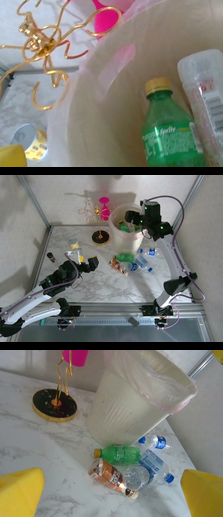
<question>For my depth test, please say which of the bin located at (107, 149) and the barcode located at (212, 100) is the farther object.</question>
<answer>the bin</answer>
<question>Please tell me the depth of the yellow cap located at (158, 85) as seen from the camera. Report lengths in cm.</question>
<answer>28.8 cm</answer>
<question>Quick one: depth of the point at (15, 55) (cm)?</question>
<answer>79.0 cm</answer>
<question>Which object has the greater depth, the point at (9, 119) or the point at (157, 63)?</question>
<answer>the point at (9, 119)</answer>
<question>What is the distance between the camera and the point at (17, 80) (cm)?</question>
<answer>84.3 cm</answer>
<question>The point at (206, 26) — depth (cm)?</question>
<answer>30.2 cm</answer>
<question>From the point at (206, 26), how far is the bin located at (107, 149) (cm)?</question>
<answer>19.8 cm</answer>
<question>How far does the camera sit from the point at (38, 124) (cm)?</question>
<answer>69.3 cm</answer>
